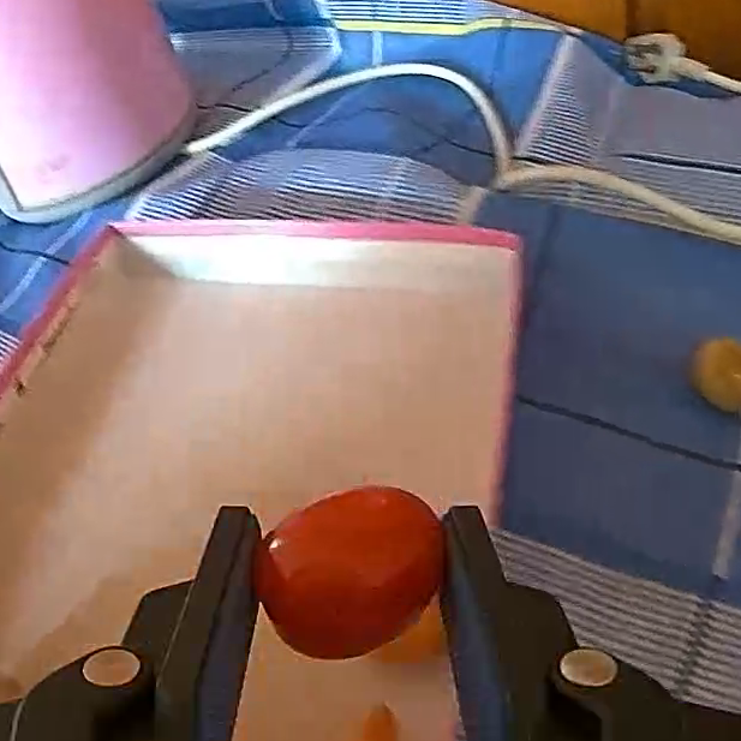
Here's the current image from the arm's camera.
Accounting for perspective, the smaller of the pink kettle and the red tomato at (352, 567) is the red tomato.
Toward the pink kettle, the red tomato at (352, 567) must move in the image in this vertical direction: up.
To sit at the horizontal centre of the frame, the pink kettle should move right.
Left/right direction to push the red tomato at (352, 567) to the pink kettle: left.
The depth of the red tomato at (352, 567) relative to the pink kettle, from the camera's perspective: closer.
